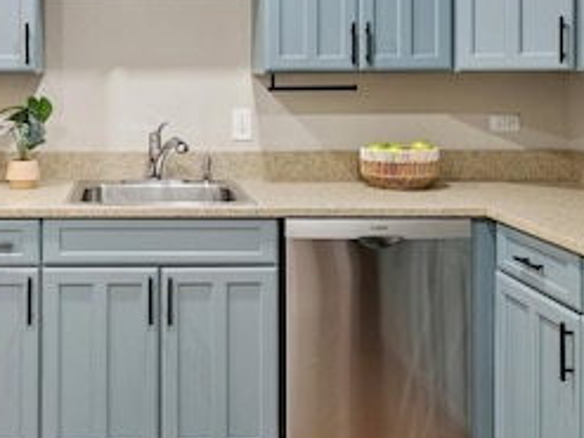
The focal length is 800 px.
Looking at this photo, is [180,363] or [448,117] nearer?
[180,363]

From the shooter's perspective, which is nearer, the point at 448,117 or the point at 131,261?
the point at 131,261

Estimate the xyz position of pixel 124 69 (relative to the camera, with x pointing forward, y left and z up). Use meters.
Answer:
(3.25, 0.70, 0.62)

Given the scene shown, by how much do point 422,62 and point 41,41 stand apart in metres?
1.49

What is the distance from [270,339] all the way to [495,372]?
748mm

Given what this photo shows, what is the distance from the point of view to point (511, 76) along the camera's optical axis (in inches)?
138

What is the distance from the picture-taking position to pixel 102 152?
326 centimetres

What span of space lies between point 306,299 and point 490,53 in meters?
1.16

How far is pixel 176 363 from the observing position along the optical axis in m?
2.74

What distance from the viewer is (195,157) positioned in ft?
11.0

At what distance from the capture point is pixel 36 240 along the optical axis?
2.61 meters

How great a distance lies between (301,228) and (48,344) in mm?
943

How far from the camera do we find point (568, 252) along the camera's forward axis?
2.34 meters

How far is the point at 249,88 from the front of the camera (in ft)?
11.0

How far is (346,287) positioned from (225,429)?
64 cm

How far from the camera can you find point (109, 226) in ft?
8.68

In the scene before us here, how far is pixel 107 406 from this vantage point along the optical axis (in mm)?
2711

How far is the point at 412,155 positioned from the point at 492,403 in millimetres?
919

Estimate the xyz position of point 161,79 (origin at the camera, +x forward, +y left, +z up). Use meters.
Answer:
(3.29, 0.55, 0.59)

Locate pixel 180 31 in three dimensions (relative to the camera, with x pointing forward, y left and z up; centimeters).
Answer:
(328, 47, 78)
